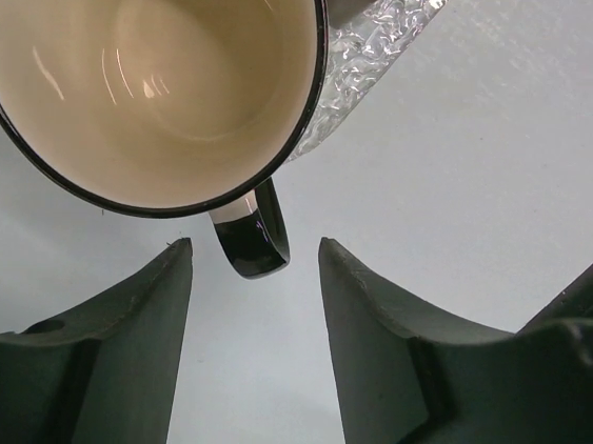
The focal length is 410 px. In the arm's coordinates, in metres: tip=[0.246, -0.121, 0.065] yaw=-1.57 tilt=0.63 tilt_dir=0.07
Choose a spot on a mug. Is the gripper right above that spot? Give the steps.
Mug: at (191, 117)
Where the gripper would land: (254, 243)
Offset right in the image ≈ -0.028 m
Offset up in the image ≈ 0.043 m
Image right, in the arm's axes = (cos(yaw), sin(yaw)) = (cos(-1.57), sin(-1.57)) = (0.001, -1.000)
Image up, in the arm's axes = (-sin(yaw), cos(yaw)) = (1.000, 0.001)
Move = offset right × image right + offset up × image up = -0.028 × (0.001, -1.000) + 0.043 × (1.000, 0.001) = (0.043, 0.028) m
Goal = tip + move = (0.246, -0.121) + (0.043, 0.028) = (0.289, -0.093) m
Length of the move = √(0.043² + 0.028²) = 0.051 m
Lined up (within 0.02 m)? 0.051 ≥ 0.02, so no
